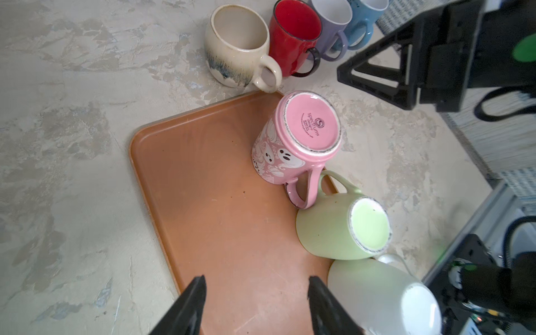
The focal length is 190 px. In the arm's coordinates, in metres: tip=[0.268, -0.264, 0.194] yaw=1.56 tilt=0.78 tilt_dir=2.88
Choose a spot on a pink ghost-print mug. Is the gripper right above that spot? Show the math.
Pink ghost-print mug: at (310, 124)
Where the gripper would land: (224, 238)
Error right in the picture ≈ 0.083 m
Error up in the picture ≈ 0.121 m
Picture right, in the arm's axes = (cos(yaw), sin(yaw)) = (cos(1.56), sin(1.56)) = (0.011, 1.000)
Picture up, in the arm's axes = (-sin(yaw), cos(yaw)) = (-1.000, 0.011)
Move = error right × picture right + error up × picture up = 0.083 × (0.011, 1.000) + 0.121 × (-1.000, 0.011) = (-0.120, 0.084) m
Goal = tip + move = (0.268, -0.264) + (-0.120, 0.084) = (0.148, -0.180) m
Length of the move = √((-0.120)² + 0.084²) = 0.146 m
Lined up (within 0.02 m)? 0.146 ≥ 0.02, so no
